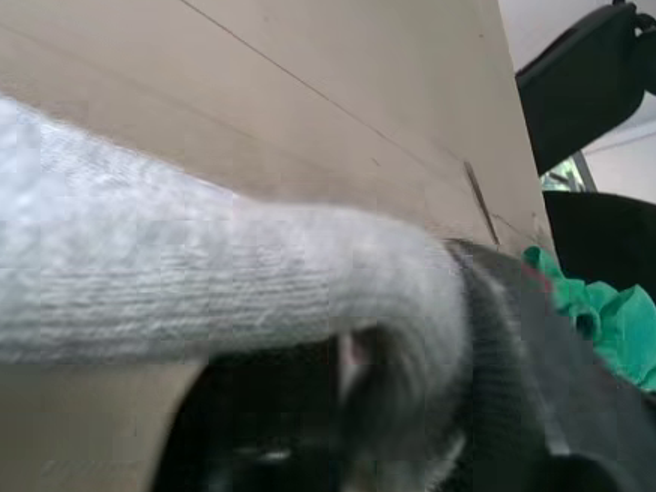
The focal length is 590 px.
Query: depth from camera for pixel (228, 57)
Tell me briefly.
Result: Looks like 169 mm.
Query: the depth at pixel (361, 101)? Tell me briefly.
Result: I'd estimate 232 mm.
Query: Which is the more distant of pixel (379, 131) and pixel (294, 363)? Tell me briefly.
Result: I'd go with pixel (379, 131).
